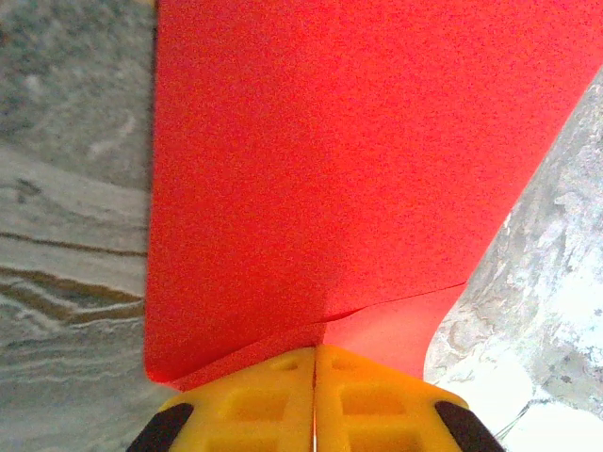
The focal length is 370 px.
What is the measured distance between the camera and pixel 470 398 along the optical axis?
256 millimetres

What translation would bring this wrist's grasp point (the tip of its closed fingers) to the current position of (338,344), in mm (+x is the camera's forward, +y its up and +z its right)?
(4, 4, 7)

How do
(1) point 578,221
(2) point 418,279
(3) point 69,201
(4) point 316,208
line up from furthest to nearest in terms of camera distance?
1. (1) point 578,221
2. (2) point 418,279
3. (4) point 316,208
4. (3) point 69,201

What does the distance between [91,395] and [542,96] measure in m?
0.12

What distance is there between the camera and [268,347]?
80 millimetres

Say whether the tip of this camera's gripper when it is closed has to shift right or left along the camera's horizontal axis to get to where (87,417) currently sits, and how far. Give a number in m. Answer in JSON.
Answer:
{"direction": "left", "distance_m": 0.038}

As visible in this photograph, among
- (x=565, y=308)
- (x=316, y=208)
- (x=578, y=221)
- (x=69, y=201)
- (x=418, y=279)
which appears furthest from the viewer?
(x=565, y=308)

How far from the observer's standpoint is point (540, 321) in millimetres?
255

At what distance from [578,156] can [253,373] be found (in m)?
0.13

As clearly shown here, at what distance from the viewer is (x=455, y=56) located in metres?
0.07

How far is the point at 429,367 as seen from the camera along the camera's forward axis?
0.16m

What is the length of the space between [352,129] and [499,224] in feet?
0.27

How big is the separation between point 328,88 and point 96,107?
31 mm

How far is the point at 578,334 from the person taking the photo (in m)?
0.47

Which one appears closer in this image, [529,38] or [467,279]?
[529,38]

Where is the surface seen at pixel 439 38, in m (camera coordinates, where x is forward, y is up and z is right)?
(0.062, 0.032, 0.023)

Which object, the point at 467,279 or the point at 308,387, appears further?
the point at 467,279

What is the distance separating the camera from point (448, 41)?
0.06 m

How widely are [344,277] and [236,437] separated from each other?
3.9cm

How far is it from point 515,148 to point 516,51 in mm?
30

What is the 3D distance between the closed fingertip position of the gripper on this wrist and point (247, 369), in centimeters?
2.2

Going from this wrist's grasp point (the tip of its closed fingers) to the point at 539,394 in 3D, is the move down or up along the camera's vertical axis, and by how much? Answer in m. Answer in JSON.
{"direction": "down", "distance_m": 0.237}

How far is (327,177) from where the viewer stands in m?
0.06

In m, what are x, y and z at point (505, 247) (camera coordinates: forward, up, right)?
(0.134, -0.008, 0.073)

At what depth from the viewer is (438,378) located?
176mm

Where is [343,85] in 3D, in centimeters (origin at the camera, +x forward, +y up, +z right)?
(5.6, 2.1, 0.6)
